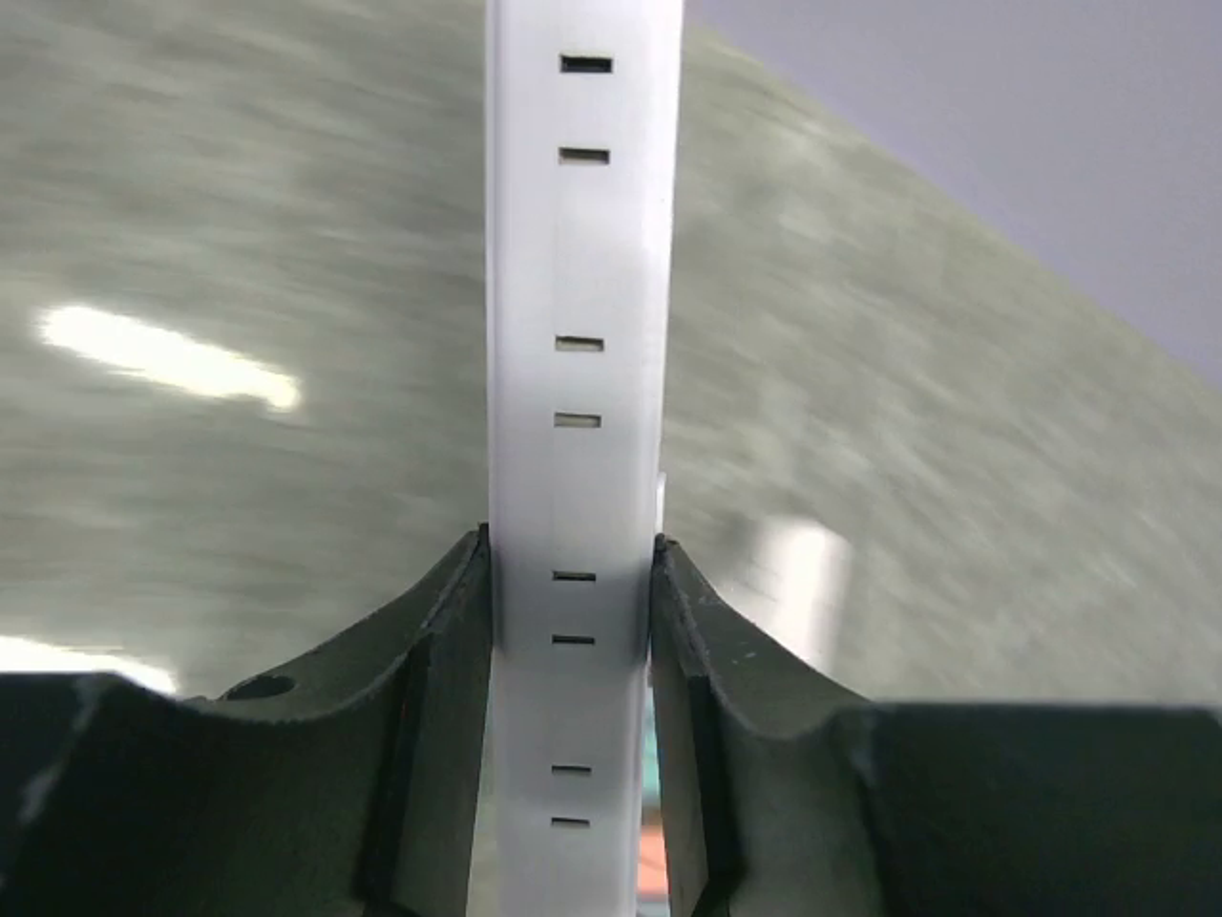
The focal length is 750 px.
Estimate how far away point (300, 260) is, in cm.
33.7
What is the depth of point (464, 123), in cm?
36.6
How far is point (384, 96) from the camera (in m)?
0.349
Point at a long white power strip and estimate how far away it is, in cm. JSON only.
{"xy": [583, 71], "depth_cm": 10.9}
